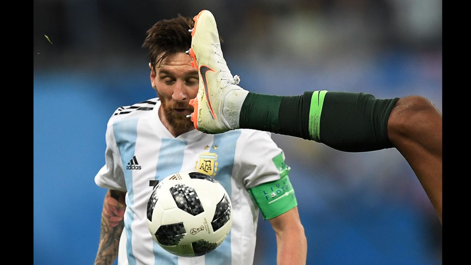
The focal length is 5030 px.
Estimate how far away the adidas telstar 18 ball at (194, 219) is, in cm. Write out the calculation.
Edges: (146, 214), (232, 214)
Real size ≈ 21.1 cm
Size in the image = 232 - 146 = 86 px
Distance = focal length · real size / size in the image = 5030 · 21.1 / 86 = 1234.1 cm
